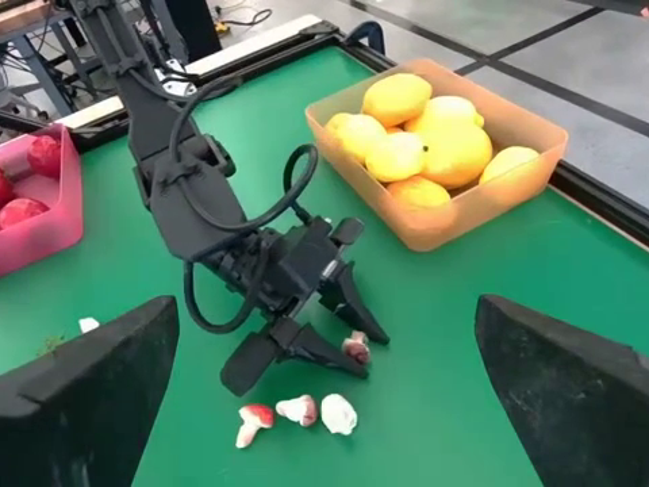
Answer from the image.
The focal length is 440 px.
the spot at (467, 434) distance to camera (metres)	0.341
the spot at (107, 249) depth value (metres)	0.564
the spot at (541, 161) / the spot at (580, 360) distance (metres)	0.412
straight-line distance the spot at (330, 214) to the spot at (467, 434) (metres)	0.279
range the spot at (294, 284) to the spot at (107, 249) (metres)	0.342
the spot at (580, 360) depth from viewpoint (metres)	0.076
nearer to lens (the spot at (431, 22) / the spot at (294, 284))	spot at (294, 284)
